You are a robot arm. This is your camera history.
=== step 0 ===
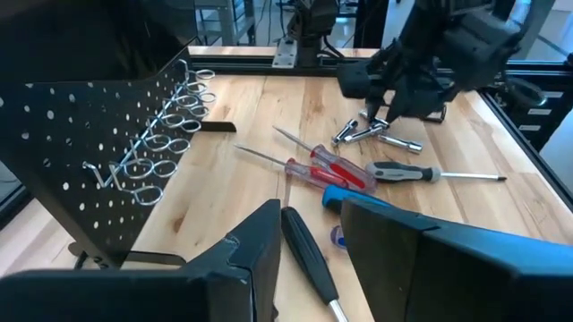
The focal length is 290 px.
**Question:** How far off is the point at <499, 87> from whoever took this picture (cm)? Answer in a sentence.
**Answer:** It's roughly 63.2 cm from the lens.

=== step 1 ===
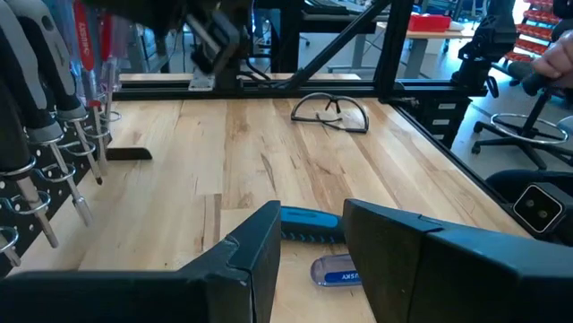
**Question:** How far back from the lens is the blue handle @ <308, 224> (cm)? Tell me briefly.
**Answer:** Estimated at 30.0 cm.

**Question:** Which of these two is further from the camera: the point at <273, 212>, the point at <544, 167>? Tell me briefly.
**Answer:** The point at <544, 167>.

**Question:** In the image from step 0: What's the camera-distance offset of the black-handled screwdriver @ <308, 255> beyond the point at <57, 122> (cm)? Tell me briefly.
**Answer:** About 8.7 cm further away.

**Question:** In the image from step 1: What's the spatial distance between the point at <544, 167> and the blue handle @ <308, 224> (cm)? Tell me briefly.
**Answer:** Somewhere around 230.2 cm.

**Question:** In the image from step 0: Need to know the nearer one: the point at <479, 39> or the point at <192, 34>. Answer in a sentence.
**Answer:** The point at <192, 34> is nearer.

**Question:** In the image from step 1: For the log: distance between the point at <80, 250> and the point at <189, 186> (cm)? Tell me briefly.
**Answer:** Around 13.9 cm.

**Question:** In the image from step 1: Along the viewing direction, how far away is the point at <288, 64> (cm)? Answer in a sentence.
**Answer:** The point at <288, 64> sits about 117.6 cm away.

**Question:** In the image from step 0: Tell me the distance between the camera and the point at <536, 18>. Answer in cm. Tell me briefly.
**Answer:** Maybe 204.3 cm.

